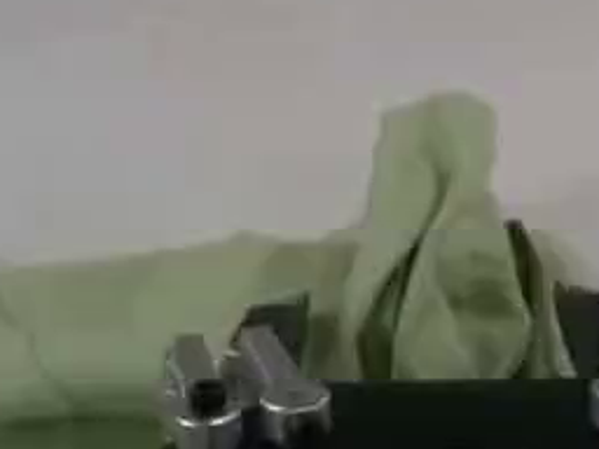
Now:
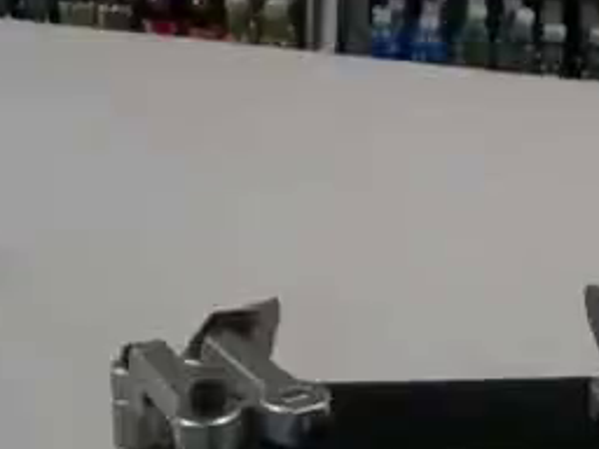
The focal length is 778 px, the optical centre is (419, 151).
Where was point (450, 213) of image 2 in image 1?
[528, 105]
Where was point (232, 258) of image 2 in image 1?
[309, 167]
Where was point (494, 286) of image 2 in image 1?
[589, 172]
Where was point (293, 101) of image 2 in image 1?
[343, 9]
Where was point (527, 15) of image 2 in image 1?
out of view
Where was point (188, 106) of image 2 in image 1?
[234, 23]
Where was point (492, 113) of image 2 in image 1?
[553, 3]
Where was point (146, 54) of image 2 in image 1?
out of view
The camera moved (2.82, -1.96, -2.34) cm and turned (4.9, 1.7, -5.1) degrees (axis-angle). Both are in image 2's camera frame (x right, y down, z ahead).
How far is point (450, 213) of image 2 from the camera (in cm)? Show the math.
In image 1: (528, 105)
Lens distortion: small
With the camera's turn undone = (528, 105) rotated by (-4.9, -1.7, 5.1) degrees = (505, 180)
Disparity in x = 505 - 450 = 55 px
Pixels from centre = 505 - 419 = 86 px
Depth = (focal length · move right - pixels from centre · move ahead) / disparity = (778 · 2.82 - 86 · (-2.34)) / 55 = (2193.96 - (-201.24)) / 55 = 2395.2 / 55 = 43.5 cm
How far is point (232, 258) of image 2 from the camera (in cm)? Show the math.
In image 1: (309, 167)
Lens distortion: small
With the camera's turn undone = (309, 167) rotated by (-4.9, -1.7, 5.1) degrees = (281, 223)
Disparity in x = 281 - 232 = 49 px
Pixels from centre = 281 - 419 = -138 px
Depth = (focal length · move right - pixels from centre · move ahead) / disparity = (778 · 2.82 - (-138) · (-2.34)) / 49 = (2193.96 - 322.92) / 49 = 1871.04 / 49 = 38.2 cm
